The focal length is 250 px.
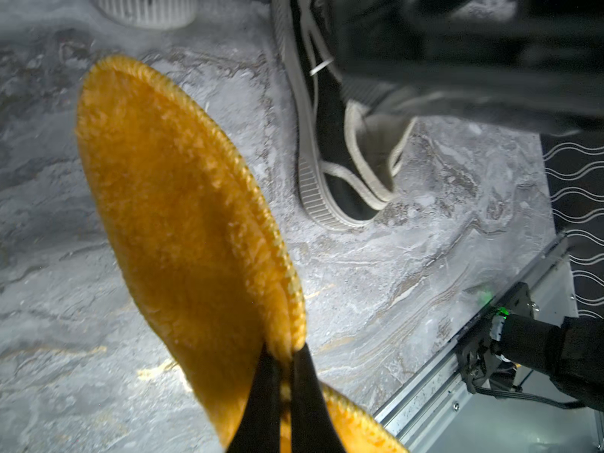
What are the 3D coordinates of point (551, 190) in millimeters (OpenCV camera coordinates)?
(506, -70, 542)

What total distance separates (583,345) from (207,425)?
1.451ft

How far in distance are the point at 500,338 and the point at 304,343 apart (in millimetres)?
431

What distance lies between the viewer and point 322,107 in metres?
0.184

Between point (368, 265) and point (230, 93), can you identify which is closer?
point (230, 93)

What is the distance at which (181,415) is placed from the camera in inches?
7.74

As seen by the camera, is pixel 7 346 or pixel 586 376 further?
pixel 586 376

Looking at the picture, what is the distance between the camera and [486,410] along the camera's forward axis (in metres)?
0.400

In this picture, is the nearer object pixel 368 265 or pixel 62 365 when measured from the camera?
pixel 62 365

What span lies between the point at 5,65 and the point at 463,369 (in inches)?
21.04

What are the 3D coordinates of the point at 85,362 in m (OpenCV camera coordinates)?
(-0.146, 0.086, 0.166)

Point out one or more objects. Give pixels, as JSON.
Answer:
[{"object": "fuzzy orange insole", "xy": [182, 219]}]

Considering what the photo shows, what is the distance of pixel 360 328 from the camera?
11.10 inches

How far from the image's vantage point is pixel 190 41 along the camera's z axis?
0.618ft

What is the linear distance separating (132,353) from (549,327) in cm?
49.7

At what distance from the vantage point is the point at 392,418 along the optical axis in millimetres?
308

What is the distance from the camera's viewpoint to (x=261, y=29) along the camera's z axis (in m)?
0.216

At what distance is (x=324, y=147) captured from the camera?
7.58 inches
